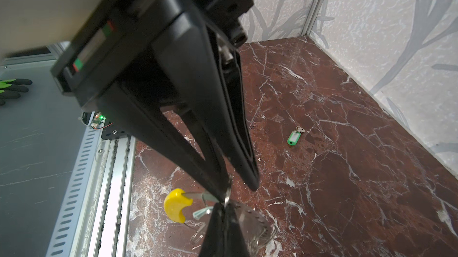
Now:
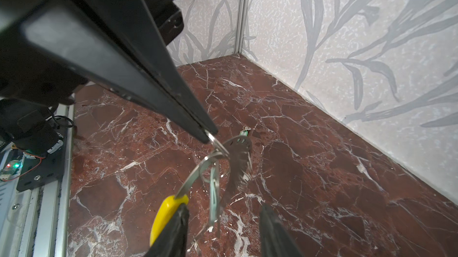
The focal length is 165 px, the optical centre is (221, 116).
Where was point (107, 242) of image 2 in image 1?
[159, 201]
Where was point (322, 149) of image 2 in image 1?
[392, 177]
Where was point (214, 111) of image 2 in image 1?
[267, 102]
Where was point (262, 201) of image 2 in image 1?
[303, 213]
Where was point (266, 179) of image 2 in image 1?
[312, 191]
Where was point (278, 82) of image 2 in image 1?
[349, 80]
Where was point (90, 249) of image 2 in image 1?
[147, 203]
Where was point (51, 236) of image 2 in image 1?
[121, 182]
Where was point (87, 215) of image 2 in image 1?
[146, 174]
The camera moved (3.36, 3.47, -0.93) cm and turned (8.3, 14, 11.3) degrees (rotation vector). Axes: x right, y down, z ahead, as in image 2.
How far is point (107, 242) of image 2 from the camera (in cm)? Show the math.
In image 1: (159, 201)
Lens distortion: small, but non-square pixels can throw off triangulation
Depth by eye ≈ 28.0 cm
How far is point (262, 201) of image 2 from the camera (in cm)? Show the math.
In image 1: (303, 213)
Lens distortion: small, but non-square pixels can throw off triangulation
Depth by eye ≈ 34.1 cm
